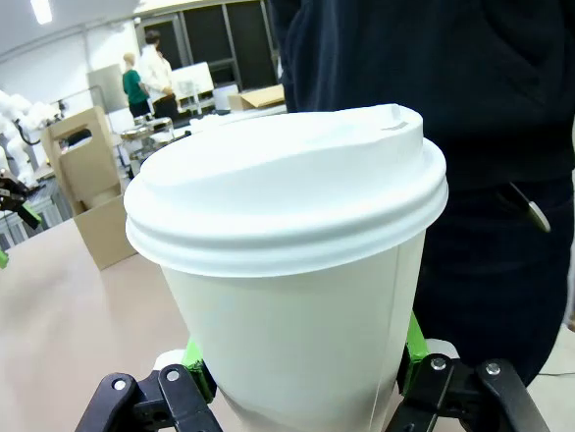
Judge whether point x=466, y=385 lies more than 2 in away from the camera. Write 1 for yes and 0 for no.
1
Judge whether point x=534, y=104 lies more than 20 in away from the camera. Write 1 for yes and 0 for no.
0
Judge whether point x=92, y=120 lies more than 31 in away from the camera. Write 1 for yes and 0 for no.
0
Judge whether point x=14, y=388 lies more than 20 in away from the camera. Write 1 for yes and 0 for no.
0
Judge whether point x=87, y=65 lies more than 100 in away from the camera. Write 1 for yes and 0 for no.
1
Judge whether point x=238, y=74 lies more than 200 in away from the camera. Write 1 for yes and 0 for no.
1
